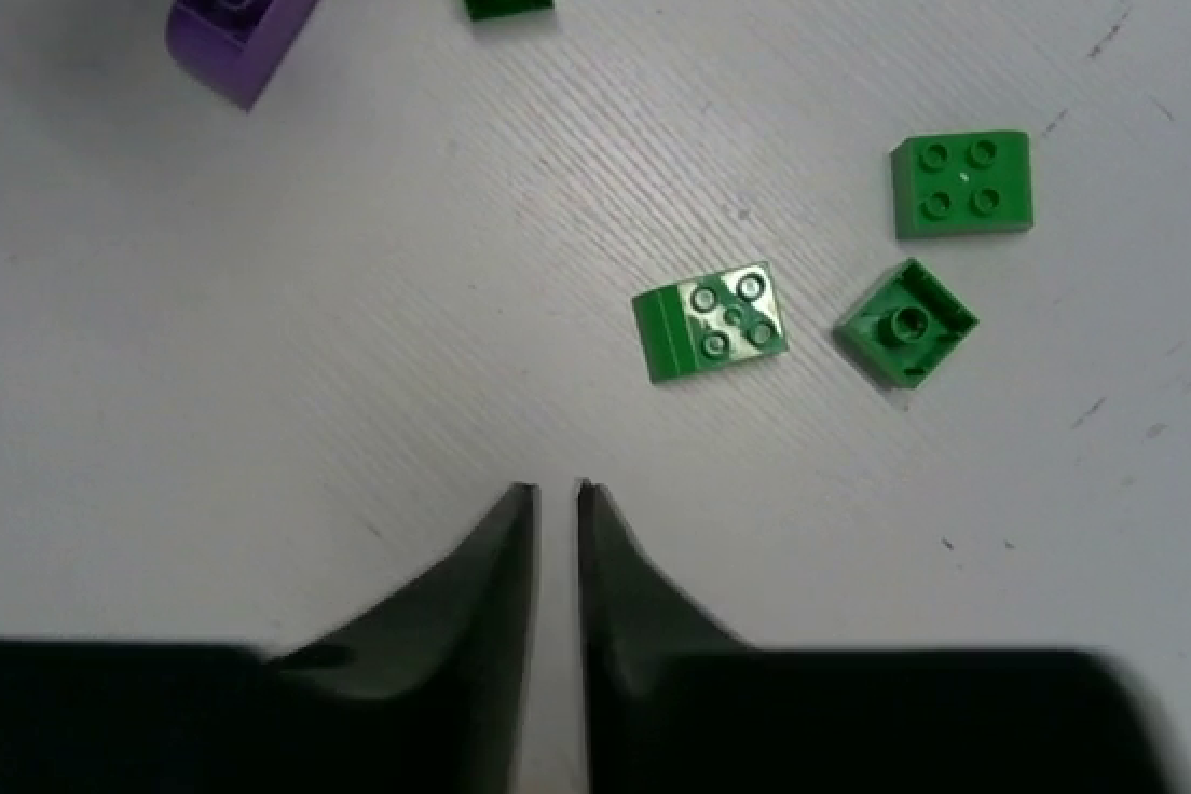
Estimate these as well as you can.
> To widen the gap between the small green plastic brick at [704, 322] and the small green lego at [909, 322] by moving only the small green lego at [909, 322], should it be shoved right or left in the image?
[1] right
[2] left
1
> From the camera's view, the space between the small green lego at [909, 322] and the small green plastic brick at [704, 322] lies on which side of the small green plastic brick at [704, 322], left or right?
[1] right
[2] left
1
